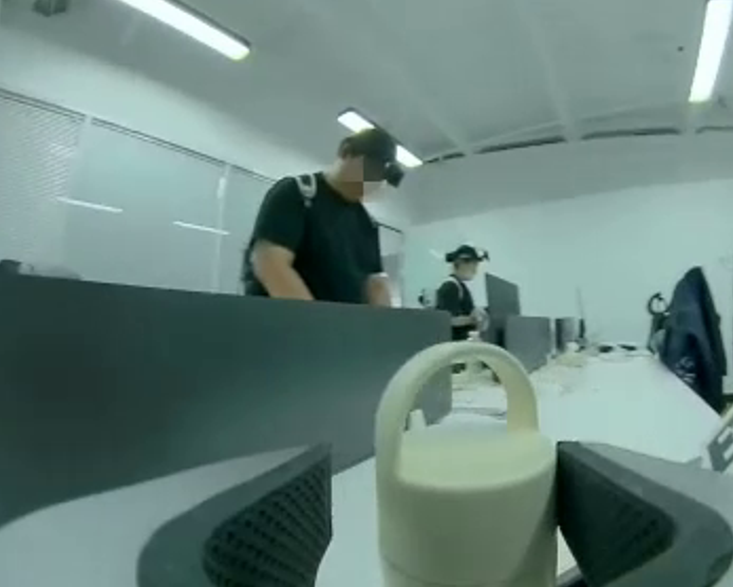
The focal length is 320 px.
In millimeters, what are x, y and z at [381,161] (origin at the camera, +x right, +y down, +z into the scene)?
(39, -449, 1046)

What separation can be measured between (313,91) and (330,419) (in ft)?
11.930

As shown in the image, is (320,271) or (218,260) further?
(218,260)

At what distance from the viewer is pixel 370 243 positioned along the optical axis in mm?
1229

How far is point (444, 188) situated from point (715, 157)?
3448 millimetres

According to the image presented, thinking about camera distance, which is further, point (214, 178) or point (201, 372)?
point (214, 178)

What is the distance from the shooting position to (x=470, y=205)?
13.004ft

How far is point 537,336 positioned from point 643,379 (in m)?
0.495

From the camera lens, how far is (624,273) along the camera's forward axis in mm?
2671

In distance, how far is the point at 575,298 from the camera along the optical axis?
117.87 inches

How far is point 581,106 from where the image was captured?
2.635 meters

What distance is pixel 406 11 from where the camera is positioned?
208.8 cm

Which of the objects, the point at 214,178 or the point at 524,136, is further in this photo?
the point at 524,136

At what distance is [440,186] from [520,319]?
11.903 ft

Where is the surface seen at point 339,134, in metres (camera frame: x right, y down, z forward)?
(-0.363, -1.802, 3.471)

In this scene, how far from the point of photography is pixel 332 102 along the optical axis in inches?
132.74

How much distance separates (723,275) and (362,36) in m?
4.158

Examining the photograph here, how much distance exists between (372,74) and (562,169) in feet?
8.006

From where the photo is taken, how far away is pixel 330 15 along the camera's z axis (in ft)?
6.877

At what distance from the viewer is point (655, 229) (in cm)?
246.7

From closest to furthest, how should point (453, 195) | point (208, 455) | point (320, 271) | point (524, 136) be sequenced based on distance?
point (208, 455) < point (320, 271) < point (524, 136) < point (453, 195)

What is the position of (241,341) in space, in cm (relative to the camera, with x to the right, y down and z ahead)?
(-13.9, 5.1, 35.3)

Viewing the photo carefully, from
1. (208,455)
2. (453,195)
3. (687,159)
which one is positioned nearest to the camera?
(208,455)
